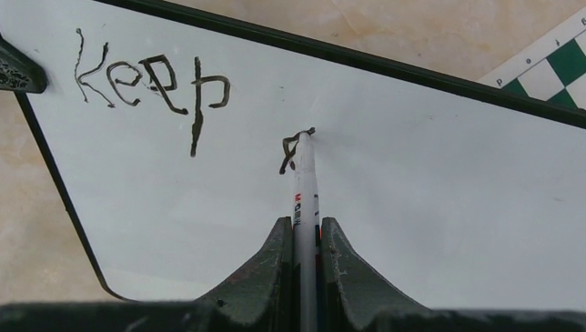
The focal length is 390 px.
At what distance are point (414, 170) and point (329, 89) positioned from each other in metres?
0.06

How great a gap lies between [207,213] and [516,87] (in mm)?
331

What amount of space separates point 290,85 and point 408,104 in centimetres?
5.0

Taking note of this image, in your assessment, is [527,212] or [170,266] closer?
[527,212]

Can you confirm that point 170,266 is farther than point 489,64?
No

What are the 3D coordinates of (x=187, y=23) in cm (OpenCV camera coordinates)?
(-4.1, -5.6, 15.7)

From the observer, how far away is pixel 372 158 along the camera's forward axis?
18.5 cm

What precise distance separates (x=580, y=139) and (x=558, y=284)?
0.12m

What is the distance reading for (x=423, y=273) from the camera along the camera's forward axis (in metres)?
0.24

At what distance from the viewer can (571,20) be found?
1.259 feet

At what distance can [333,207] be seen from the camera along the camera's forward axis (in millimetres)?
217

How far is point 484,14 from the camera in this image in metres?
0.39

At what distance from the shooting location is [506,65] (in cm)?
38.5

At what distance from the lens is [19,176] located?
0.40 m

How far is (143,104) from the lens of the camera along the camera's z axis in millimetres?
191

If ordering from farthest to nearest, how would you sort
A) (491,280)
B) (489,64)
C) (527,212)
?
(489,64), (491,280), (527,212)

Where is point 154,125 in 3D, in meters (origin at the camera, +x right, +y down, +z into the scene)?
(-0.068, -0.020, 0.200)

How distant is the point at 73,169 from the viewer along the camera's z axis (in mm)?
238

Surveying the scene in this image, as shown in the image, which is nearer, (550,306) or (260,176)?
(260,176)

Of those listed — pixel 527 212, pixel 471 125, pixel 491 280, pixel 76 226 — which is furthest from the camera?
pixel 76 226

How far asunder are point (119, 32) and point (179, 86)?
0.03 meters

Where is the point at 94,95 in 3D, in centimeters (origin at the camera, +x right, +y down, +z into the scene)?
(-9.4, -3.4, 19.3)

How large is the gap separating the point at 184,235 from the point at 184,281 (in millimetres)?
66
